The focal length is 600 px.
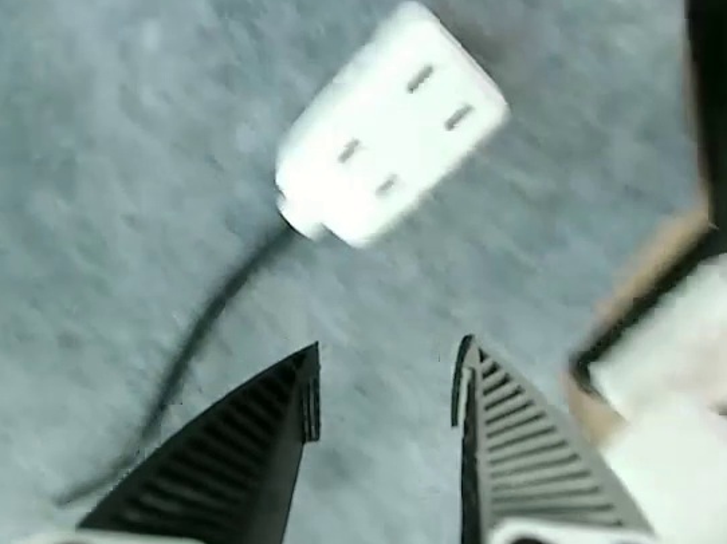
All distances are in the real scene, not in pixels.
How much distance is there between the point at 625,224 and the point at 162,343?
13.9 centimetres

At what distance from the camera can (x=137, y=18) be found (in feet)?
0.45

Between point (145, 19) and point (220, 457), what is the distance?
0.10m

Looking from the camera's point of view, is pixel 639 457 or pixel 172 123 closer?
pixel 172 123

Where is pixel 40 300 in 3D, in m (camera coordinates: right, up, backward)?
(-0.091, -0.008, -0.170)

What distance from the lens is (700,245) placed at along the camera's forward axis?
7.06 inches

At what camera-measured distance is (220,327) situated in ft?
0.59

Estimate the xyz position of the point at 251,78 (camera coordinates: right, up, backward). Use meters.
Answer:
(-0.027, 0.047, -0.147)

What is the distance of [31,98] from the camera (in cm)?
14.4

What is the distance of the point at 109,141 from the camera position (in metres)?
0.15

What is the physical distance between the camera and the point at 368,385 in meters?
0.19

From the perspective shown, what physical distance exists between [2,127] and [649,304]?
0.609 ft

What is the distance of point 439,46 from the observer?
0.431 feet

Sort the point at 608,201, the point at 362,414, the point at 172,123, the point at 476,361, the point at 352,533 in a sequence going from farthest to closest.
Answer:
the point at 352,533 → the point at 362,414 → the point at 608,201 → the point at 172,123 → the point at 476,361

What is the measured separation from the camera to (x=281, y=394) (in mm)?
115

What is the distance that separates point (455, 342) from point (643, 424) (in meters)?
0.06

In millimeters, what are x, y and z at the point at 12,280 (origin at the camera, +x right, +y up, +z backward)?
(-97, -2, -166)

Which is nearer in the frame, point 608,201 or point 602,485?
point 602,485

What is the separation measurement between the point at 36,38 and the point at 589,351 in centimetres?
17.5

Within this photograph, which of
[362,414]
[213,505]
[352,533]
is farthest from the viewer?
[352,533]

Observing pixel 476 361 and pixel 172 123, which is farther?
pixel 172 123

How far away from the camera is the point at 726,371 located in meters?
0.18

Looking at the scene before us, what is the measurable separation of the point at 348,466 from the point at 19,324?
0.370 ft
